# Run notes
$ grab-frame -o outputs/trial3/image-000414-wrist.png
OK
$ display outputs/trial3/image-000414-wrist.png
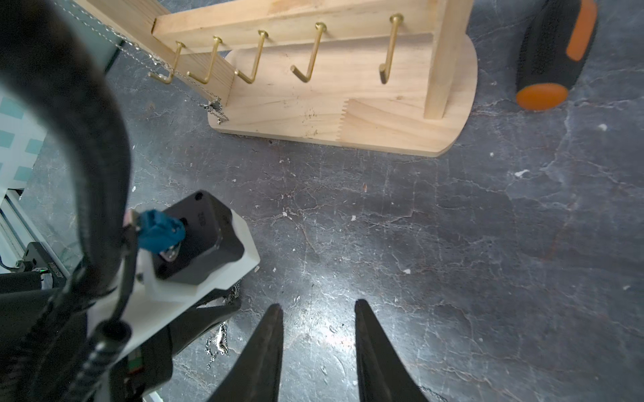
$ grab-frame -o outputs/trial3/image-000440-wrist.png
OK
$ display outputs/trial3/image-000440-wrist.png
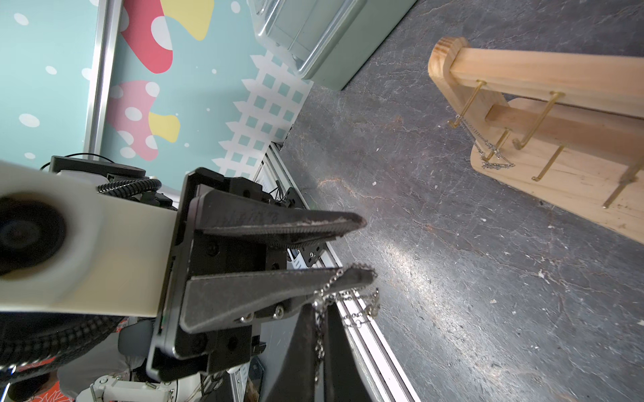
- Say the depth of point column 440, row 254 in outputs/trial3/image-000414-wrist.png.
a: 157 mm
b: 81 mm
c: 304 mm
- a: 157 mm
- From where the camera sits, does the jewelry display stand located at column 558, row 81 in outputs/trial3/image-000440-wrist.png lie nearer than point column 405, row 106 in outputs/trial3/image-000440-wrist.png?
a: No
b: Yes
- b: Yes
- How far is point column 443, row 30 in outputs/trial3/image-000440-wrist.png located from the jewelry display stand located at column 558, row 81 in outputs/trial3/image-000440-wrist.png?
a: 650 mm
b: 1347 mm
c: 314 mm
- c: 314 mm
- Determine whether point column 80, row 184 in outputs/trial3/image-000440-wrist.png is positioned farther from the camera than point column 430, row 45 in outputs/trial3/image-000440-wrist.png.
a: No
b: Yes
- a: No
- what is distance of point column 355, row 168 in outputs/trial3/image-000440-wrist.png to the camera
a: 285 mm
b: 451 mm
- b: 451 mm
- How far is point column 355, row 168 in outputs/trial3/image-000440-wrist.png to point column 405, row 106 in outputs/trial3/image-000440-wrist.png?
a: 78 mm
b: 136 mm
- b: 136 mm
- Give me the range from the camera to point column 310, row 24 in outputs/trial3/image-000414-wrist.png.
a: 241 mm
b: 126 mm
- b: 126 mm
